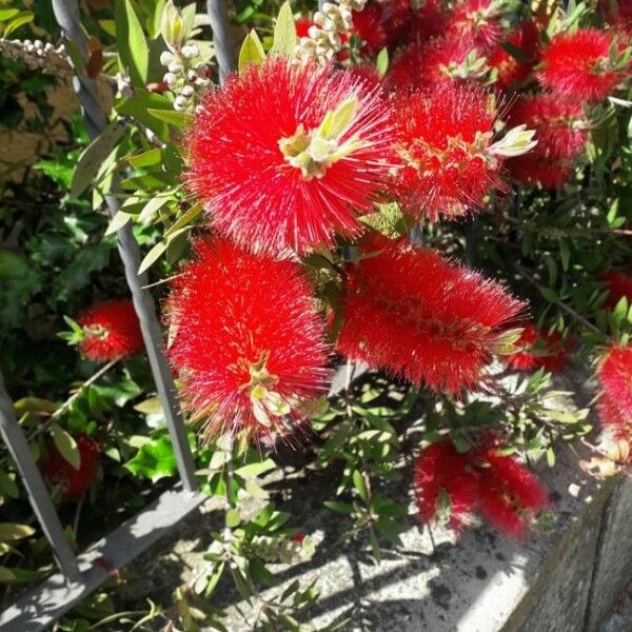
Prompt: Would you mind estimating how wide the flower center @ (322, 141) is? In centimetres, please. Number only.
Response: 1.5

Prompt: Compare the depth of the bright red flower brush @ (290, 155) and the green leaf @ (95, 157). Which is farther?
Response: green leaf

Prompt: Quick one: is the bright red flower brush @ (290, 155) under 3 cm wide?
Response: No.

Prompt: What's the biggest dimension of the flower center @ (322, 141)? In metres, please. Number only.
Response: 0.026

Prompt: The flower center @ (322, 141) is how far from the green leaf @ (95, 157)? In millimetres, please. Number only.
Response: 150

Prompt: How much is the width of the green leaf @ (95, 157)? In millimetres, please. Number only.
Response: 9

